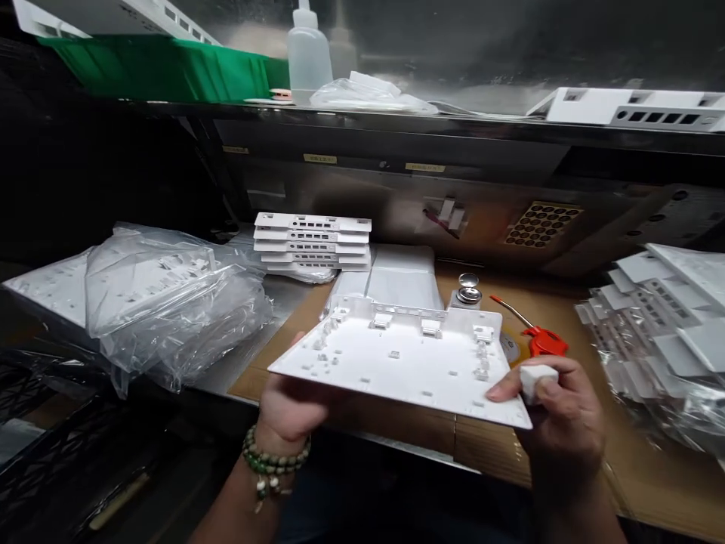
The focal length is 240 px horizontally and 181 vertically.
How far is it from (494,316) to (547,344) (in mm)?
227

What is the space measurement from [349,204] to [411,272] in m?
0.288

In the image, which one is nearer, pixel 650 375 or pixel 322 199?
pixel 650 375

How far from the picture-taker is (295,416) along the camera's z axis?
8.80 inches

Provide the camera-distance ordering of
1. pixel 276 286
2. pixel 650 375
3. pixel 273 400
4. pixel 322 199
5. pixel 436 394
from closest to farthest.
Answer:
pixel 436 394 < pixel 273 400 < pixel 650 375 < pixel 276 286 < pixel 322 199

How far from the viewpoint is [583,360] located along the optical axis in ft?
1.296

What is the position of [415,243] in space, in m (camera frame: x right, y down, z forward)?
(0.139, -0.099, 0.611)

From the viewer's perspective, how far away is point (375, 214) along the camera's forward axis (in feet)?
2.022

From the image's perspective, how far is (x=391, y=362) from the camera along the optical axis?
242mm

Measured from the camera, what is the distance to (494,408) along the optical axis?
181mm

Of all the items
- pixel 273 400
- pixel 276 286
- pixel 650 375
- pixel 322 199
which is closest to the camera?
pixel 273 400

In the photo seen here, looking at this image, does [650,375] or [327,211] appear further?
[327,211]

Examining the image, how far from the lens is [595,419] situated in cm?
17.4

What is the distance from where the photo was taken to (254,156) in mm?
598

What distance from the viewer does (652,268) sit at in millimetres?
325

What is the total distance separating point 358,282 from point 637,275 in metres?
0.457

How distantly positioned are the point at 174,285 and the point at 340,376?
259 millimetres

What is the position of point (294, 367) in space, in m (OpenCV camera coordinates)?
(-0.067, 0.125, 0.237)

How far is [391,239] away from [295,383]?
483 mm

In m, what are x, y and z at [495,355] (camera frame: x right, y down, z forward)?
(0.147, 0.121, 0.250)

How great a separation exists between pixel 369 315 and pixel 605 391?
16.53 inches

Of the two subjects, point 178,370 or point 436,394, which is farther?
point 178,370

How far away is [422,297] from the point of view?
469 mm
